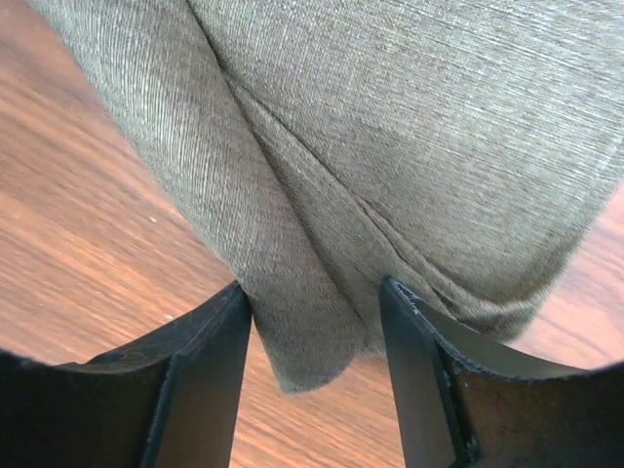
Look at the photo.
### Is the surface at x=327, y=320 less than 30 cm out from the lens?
Yes.

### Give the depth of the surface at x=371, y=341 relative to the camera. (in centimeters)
16.4 cm.

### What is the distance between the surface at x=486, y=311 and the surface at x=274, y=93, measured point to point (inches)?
4.4 in.

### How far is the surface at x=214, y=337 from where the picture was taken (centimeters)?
9.3 cm.

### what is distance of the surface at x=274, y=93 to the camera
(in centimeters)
13.1 cm.

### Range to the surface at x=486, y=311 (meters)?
0.146 m.

